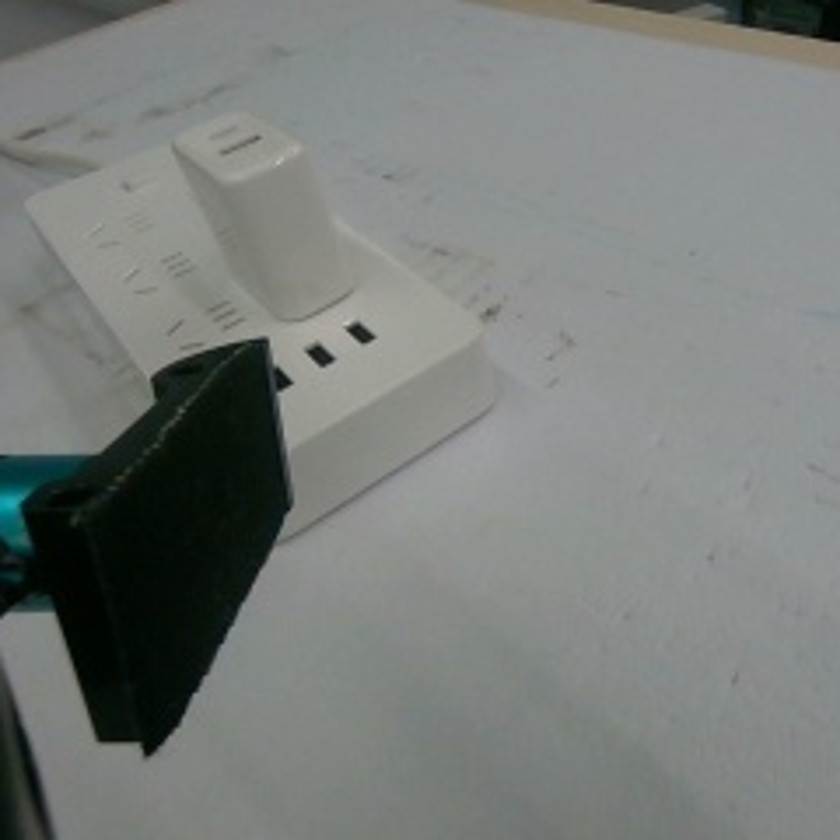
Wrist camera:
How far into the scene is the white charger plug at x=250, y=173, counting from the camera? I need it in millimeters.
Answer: 204 millimeters.
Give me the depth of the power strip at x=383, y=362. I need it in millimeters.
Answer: 218 millimeters.
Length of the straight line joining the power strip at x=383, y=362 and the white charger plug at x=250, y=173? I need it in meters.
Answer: 0.062 meters.
